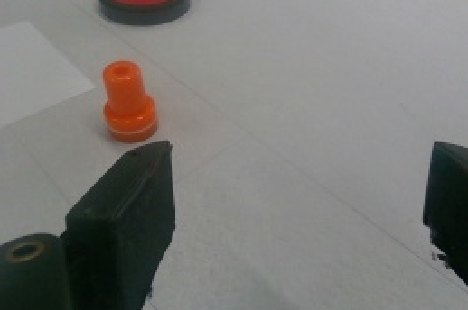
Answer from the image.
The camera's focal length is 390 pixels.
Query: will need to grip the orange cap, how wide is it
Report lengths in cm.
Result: approx. 2 centimeters
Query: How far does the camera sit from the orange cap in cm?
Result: approx. 19 centimeters
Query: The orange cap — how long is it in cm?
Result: approx. 4 centimeters
